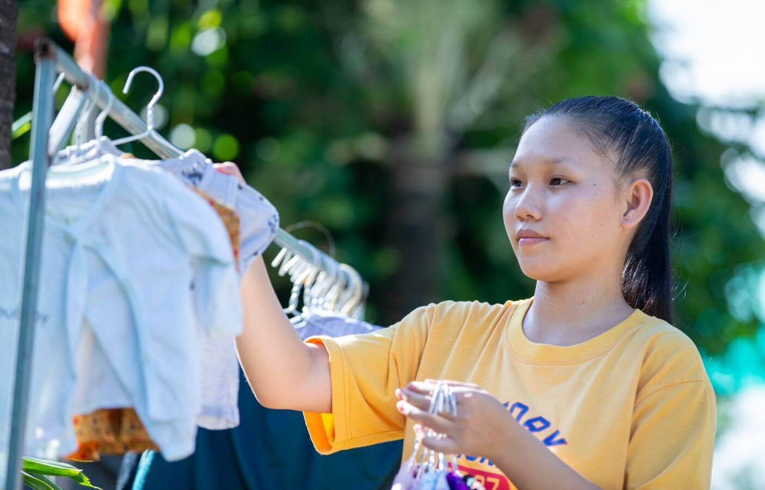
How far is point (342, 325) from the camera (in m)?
3.87
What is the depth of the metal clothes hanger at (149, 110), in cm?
328.6
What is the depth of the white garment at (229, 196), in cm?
323.1
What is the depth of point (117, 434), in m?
3.16
